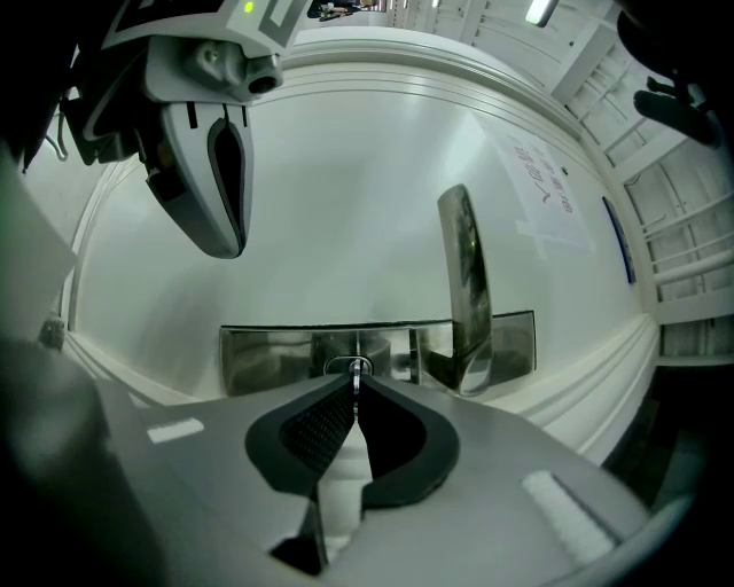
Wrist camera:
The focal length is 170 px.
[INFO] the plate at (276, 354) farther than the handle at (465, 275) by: 1.6 in
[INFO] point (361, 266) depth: 6.3 in
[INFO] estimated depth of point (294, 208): 6.7 in
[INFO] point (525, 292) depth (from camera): 6.2 in
